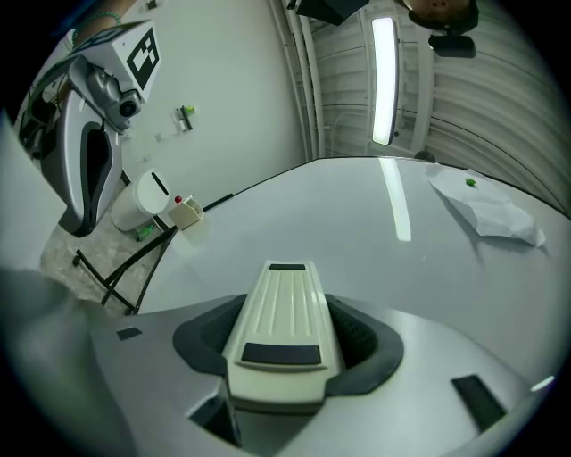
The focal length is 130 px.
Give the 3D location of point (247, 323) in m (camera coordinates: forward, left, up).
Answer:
(0.065, 0.022, -0.053)

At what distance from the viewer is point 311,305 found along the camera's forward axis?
3.01 inches

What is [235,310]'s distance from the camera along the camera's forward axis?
0.074 meters

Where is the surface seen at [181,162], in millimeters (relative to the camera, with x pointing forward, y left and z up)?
(1347, 1316, 821)

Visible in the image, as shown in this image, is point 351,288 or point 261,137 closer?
point 351,288

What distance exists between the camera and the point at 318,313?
71 mm

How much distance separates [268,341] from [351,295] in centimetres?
8.6

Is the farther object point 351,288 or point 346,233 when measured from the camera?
point 346,233

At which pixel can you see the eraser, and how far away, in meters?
(281, 336), 0.059 meters

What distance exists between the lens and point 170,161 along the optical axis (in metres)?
1.260

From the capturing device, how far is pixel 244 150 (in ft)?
5.521

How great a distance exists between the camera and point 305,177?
47.8cm

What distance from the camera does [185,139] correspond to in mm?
1230

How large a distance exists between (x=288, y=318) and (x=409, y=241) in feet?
0.524

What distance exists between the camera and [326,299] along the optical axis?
3.25 inches

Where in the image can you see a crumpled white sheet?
(486,210)

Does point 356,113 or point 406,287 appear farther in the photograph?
point 356,113

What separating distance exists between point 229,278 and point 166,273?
8.08 inches

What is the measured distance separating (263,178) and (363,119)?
163.7 cm
